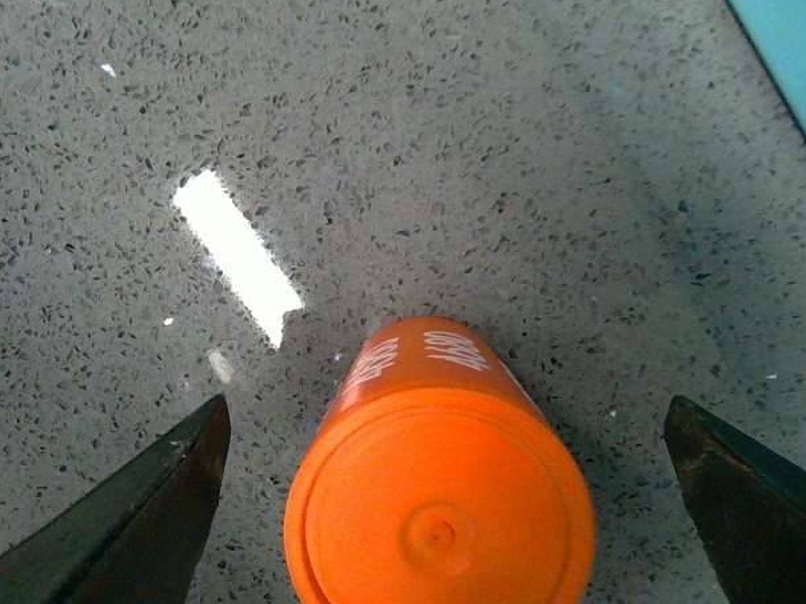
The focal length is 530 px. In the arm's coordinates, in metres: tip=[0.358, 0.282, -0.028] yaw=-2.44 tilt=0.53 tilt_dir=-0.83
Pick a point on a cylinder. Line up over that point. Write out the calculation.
Cylinder: pixel (439, 496)
Spot straight below the gripper: (434, 409)
Offset right in the picture ~ -0.002 m
Offset up in the picture ~ -0.007 m
Picture right, in the arm's axes = (cos(yaw), sin(yaw)) = (cos(-2.44), sin(-2.44)) = (-0.764, -0.645)
Picture up, in the arm's axes = (-sin(yaw), cos(yaw)) = (0.645, -0.764)
Move = offset right * picture right + offset up * picture up = -0.002 * (-0.764, -0.645) + (-0.007) * (0.645, -0.764) = (-0.003, 0.007) m
Target = tip + move = (0.358, 0.282) + (-0.003, 0.007) = (0.355, 0.289) m
Length of the move = sqrt((-0.003)**2 + 0.007**2) = 0.008 m
Lined up before moving (within 0.02 m)? 0.008 < 0.02, so yes
